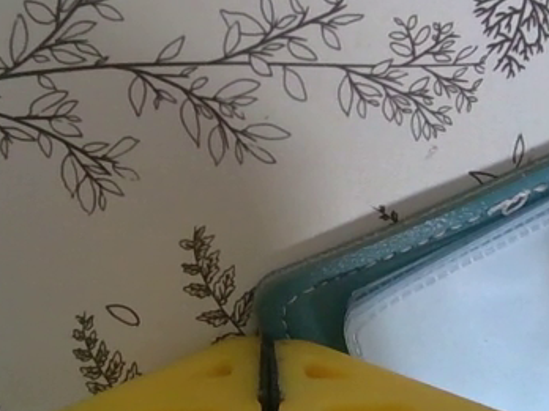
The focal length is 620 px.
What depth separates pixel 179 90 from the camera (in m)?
0.082

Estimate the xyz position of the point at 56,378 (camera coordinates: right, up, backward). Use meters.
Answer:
(-0.031, -0.024, -0.089)

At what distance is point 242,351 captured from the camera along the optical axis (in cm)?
8.5

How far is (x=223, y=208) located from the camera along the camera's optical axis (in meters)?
0.088

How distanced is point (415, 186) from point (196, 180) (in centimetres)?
3.4

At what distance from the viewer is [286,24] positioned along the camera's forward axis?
0.083 metres

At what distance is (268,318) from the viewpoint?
0.093 metres

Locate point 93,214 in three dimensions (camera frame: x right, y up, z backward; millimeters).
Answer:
(-25, -1, -84)

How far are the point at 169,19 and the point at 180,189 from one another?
0.92 inches

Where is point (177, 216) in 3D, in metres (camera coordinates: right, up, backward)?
(-0.014, -0.001, -0.087)

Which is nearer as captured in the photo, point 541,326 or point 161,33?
point 161,33

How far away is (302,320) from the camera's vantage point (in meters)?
0.094

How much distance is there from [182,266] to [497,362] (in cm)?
5.4

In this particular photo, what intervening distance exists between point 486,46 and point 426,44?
1.0 cm

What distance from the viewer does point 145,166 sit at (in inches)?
3.30

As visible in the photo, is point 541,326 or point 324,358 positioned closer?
point 324,358

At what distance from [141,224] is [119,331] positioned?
0.016 m

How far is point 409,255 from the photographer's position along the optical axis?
0.096 meters

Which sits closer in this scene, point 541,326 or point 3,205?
point 3,205

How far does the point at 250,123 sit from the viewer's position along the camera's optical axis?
0.282 feet

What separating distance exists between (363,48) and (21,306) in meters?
0.060
